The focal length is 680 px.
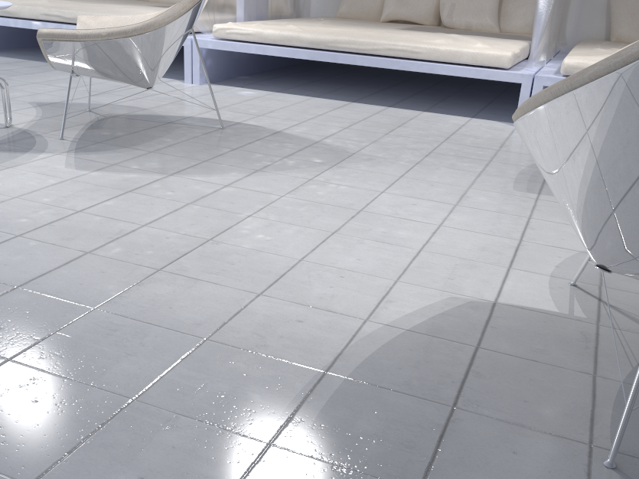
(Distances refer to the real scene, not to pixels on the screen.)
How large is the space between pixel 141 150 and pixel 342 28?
2295mm

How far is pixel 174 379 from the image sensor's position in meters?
1.30

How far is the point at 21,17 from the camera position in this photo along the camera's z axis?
503 cm

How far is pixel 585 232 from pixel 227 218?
3.78 feet

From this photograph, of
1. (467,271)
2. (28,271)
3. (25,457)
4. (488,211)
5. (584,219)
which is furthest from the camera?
(488,211)

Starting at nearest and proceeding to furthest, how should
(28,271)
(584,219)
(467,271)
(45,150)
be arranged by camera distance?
1. (584,219)
2. (28,271)
3. (467,271)
4. (45,150)

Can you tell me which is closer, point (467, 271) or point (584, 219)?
point (584, 219)

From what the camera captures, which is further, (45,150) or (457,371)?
(45,150)

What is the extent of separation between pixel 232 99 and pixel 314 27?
3.10 ft

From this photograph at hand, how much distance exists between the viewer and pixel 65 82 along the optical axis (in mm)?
4383

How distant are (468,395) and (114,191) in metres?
1.51

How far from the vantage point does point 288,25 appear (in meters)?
4.65

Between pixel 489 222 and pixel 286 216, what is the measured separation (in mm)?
683

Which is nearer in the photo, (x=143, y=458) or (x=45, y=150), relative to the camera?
(x=143, y=458)

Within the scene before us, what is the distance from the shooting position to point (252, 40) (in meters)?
4.39

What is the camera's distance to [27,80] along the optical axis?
171 inches

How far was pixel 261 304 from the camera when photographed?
5.29 ft

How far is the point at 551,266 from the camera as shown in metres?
1.95

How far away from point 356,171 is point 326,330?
4.51 ft

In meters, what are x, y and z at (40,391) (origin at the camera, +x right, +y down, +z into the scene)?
(-0.51, 0.28, 1.23)

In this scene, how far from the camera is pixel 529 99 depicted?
130cm

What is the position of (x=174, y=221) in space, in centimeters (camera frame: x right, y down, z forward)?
(-45, -6, 211)

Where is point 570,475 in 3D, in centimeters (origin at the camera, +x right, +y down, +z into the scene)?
(41, 39, 110)
